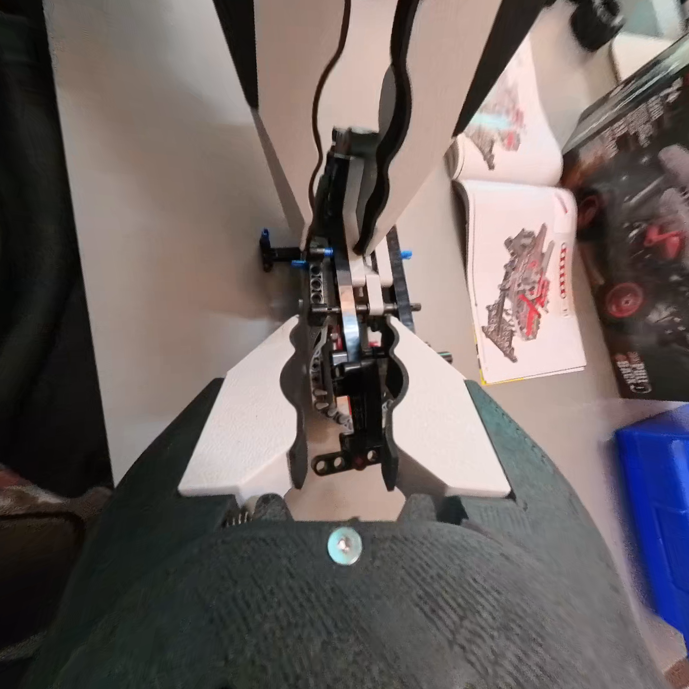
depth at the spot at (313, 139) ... 105 mm
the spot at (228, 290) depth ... 203 mm
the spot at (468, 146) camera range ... 261 mm
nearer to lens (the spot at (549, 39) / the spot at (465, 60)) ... the spot at (465, 60)
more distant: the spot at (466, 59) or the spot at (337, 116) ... the spot at (337, 116)
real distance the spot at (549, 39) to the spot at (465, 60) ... 404 mm
